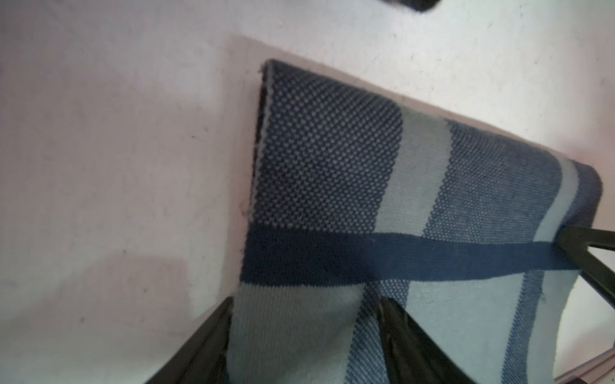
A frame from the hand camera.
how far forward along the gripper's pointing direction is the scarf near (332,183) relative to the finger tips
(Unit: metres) Looks like 0.011 metres.
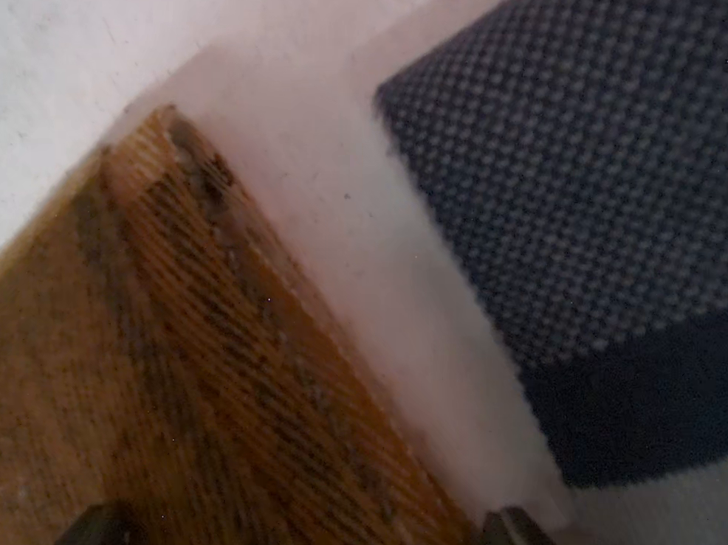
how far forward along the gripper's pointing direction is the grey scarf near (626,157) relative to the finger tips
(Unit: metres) Looks like 0.010 metres.
